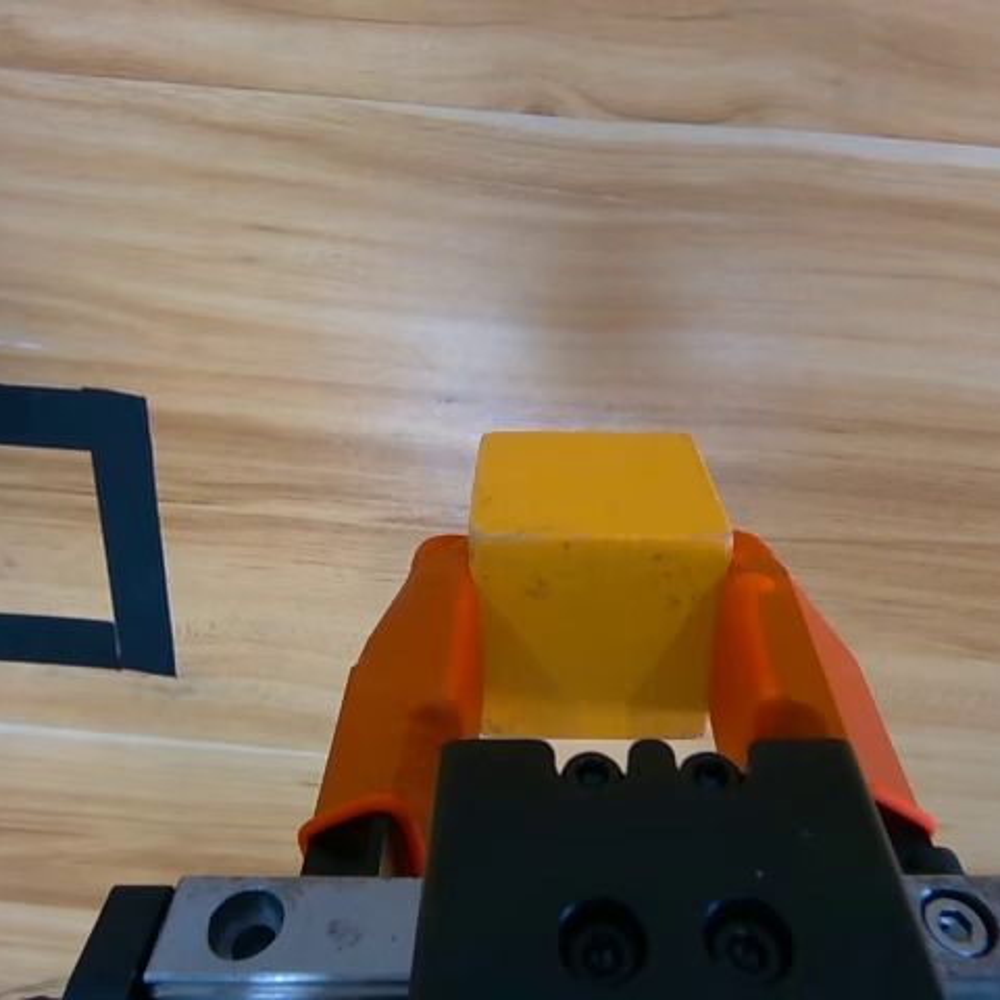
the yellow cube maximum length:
2 in
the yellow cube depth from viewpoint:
5 in
